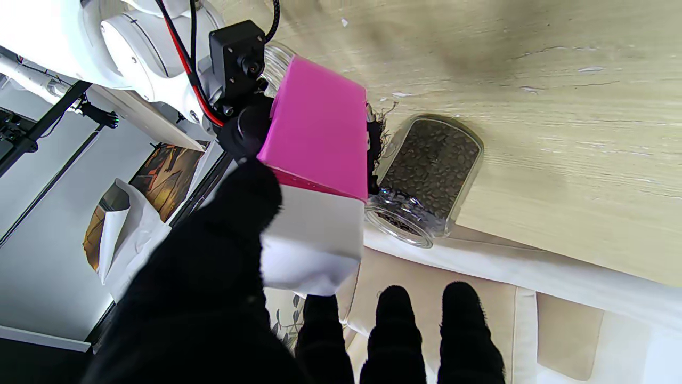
sensor-to-surface at x=573, y=116 distance (m): 0.3
lens-to-surface at x=38, y=162 distance (m): 2.0
the surface at x=484, y=147 camera range (m): 0.4
Euclidean the surface at x=484, y=147–the surface at x=66, y=263 (m): 2.9
less depth (the surface at x=70, y=351 vs the surface at x=127, y=231): surface at x=127, y=231
the surface at x=70, y=351–the surface at x=368, y=83 distance (m): 3.2
